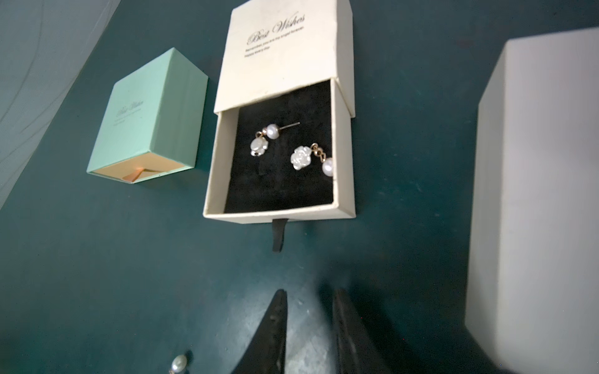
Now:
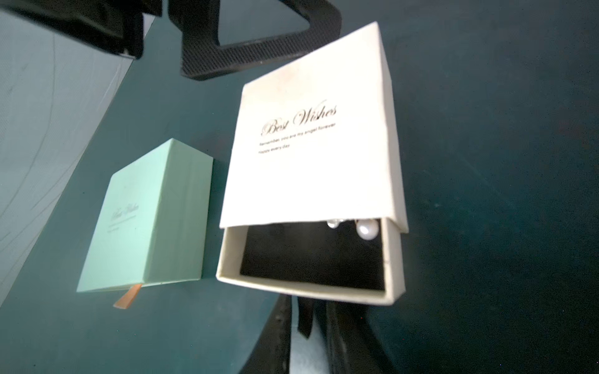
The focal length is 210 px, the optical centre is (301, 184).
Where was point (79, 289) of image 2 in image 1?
[88, 169]
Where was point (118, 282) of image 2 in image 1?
[127, 156]
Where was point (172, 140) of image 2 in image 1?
[173, 49]
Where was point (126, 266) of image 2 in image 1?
[133, 145]
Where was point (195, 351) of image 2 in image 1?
[188, 215]
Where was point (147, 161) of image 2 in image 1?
[149, 68]
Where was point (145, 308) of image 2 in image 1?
[145, 195]
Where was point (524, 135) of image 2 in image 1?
[437, 48]
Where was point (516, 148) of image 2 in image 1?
[430, 56]
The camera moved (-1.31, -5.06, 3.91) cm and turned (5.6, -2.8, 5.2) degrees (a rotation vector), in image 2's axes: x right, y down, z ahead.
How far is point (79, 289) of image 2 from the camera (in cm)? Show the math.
Match in image 1: (88, 169)
Lens distortion: small, but non-square pixels can throw off triangulation
Estimated depth ~ 15.8 cm
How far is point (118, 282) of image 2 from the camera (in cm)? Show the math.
Match in image 1: (127, 156)
Lens distortion: small, but non-square pixels can throw off triangulation
Estimated depth ~ 13.3 cm
